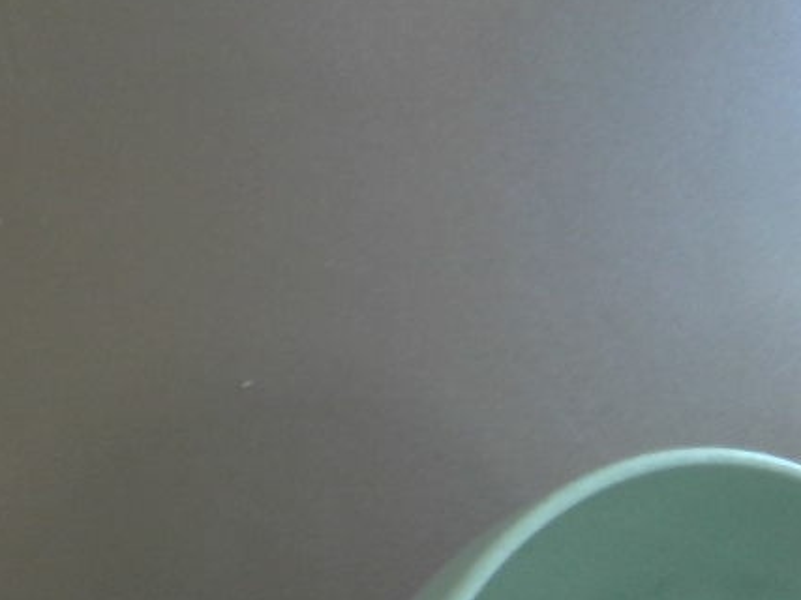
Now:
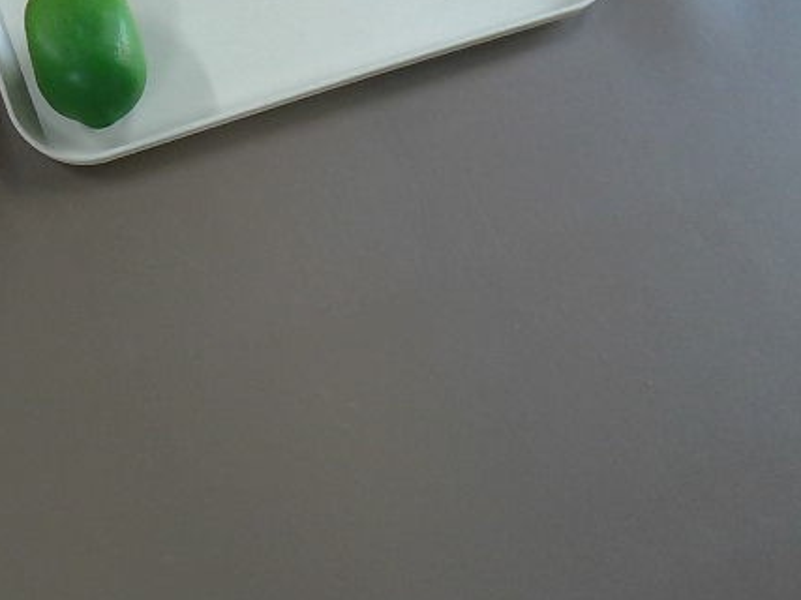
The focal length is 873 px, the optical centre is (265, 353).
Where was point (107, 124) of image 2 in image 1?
out of view
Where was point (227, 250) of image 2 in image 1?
out of view
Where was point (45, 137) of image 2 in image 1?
out of view
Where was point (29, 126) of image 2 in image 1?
out of view
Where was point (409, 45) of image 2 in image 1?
out of view
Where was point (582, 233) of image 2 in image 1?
[235, 55]
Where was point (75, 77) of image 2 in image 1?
out of view
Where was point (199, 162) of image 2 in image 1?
out of view
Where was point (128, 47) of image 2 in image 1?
out of view
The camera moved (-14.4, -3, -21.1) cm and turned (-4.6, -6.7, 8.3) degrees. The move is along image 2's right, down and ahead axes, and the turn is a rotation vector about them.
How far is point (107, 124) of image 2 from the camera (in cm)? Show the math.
Same point in image 1: out of view, so can't triangulate
Estimated depth ≈ 37.8 cm
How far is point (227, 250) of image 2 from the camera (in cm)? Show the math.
Same point in image 1: out of view, so can't triangulate
Estimated depth ≈ 39.7 cm
